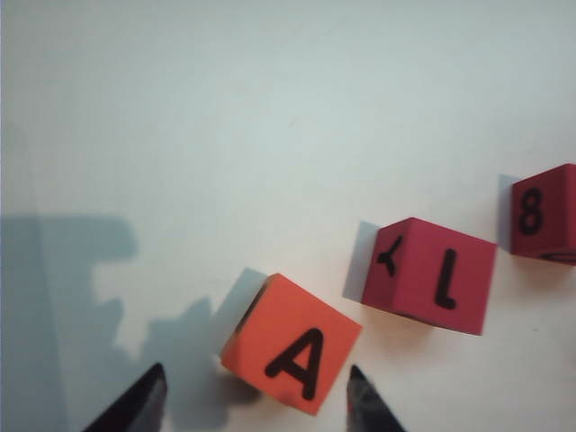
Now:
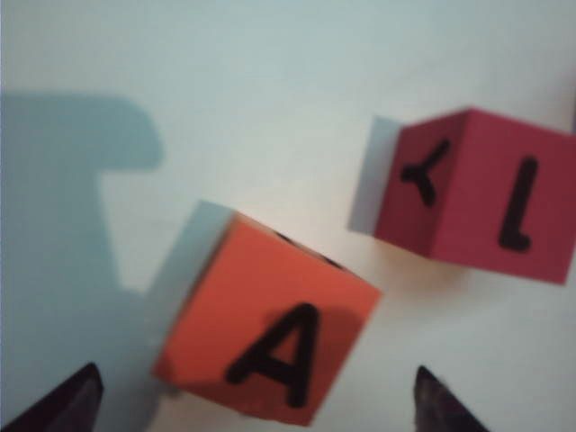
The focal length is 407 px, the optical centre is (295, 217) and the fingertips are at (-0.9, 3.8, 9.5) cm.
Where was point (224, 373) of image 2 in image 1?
[265, 370]
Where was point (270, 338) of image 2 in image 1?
[293, 350]
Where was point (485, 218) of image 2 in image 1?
[425, 285]
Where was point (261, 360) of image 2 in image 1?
[288, 364]
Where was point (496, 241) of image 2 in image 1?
[433, 301]
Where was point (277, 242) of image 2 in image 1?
[300, 288]
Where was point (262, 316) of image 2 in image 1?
[289, 334]
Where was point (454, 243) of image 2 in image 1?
[406, 300]
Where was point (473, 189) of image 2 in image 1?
[417, 266]
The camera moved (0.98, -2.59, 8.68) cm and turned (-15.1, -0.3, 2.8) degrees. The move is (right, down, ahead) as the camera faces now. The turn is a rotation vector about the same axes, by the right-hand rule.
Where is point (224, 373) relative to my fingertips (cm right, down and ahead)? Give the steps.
In image 1: (265, 370)
Lens distortion: small
With the camera's turn undone = (265, 370) rotated by (15.1, 0.3, -2.8) degrees = (273, 257)
Shift in y = 257 − 373 = -116 px
Pixels from centre = 257 − 217 = 40 px
Depth = (focal length × move down − pixels from centre × move ahead) / shift = (407 × (-2.59) − 40 × 8.68) / (-116) = (-1054.13 − 347.2) / (-116) = -1401.33 / (-116) = 12.1 cm
Right of the camera = (x − centre x) × depth / focal length = (224 − 295) × 12.1 / 407 = -2.1 cm
Down from the camera = (y − centre y) × depth / focal length = (373 − 217) × 12.1 / 407 = 4.6 cm
Offset = (right, down, depth) − fingertips = (-2.1, 4.6, 12.1) − (-0.9, 3.8, 9.5) = (-1.2, 0.8, 2.6) cm
If I closed now, would that point be between the fingertips? no
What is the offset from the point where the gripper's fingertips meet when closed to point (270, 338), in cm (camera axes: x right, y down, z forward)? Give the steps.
In image 1: (293, 350)
Lens distortion: small
With the camera's turn undone = (293, 350) rotated by (15.1, 0.3, -2.8) degrees = (299, 238)
Shift in y = 238 − 338 = -100 px
Pixels from centre = 238 − 217 = 21 px
Depth = (focal length × move down − pixels from centre × move ahead) / shift = (407 × (-2.59) − 21 × 8.68) / (-100) = (-1054.13 − 182.28) / (-100) = -1236.41 / (-100) = 12.4 cm
Right of the camera = (x − centre x) × depth / focal length = (270 − 295) × 12.4 / 407 = -0.8 cm
Down from the camera = (y − centre y) × depth / focal length = (338 − 217) × 12.4 / 407 = 3.7 cm
Offset = (right, down, depth) − fingertips = (-0.8, 3.7, 12.4) − (-0.9, 3.8, 9.5) = (0.1, -0.1, 2.9) cm
If I closed now, would that point be between the fingertips? no
